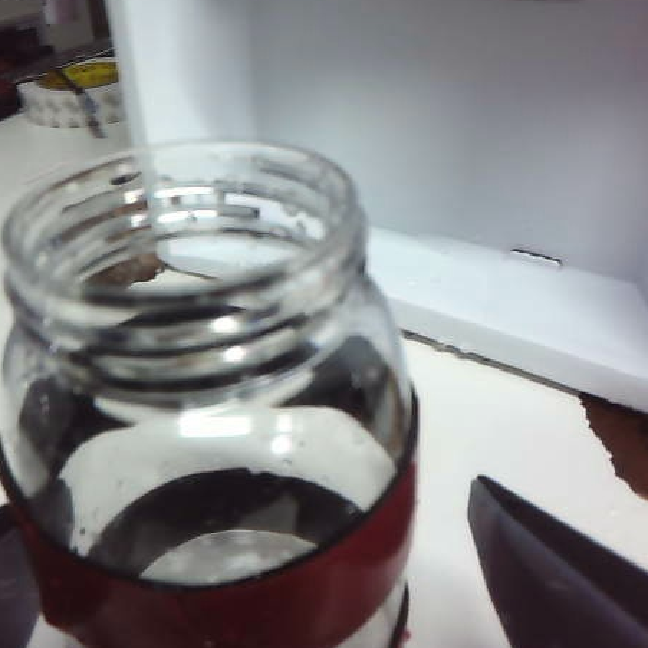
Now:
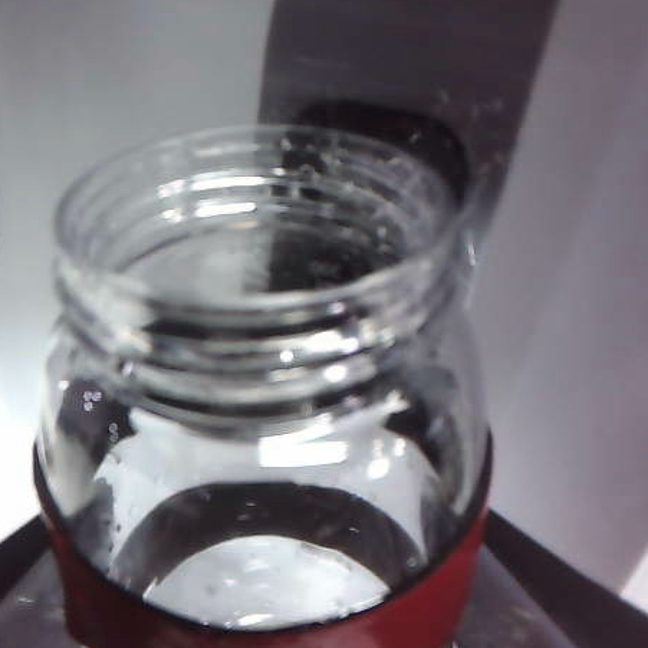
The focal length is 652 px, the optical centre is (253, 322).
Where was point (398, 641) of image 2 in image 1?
on the gripper
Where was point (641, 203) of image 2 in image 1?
out of view
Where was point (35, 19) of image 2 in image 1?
out of view
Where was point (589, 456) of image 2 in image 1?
out of view
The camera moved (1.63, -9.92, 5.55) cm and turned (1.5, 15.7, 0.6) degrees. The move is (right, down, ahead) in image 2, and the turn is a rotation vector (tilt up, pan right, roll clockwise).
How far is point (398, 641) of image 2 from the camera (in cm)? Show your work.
Match in image 1: it moves with the camera, so can't triangulate
Depth ≈ 5.5 cm
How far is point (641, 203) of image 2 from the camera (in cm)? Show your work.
Match in image 1: out of view, so can't triangulate
Depth ≈ 10.5 cm
